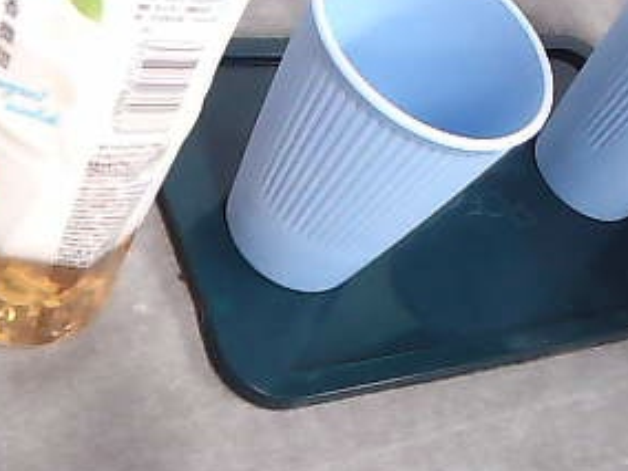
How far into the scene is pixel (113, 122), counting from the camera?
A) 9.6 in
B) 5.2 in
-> A)
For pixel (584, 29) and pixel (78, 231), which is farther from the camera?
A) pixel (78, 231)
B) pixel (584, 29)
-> B)
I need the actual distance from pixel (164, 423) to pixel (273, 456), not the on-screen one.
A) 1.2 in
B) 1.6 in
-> B)
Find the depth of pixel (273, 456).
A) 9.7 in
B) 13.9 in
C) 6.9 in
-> B)
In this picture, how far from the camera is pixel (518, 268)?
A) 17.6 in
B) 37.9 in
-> A)
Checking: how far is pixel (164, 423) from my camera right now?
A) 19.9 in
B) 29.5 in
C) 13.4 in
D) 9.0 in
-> C)
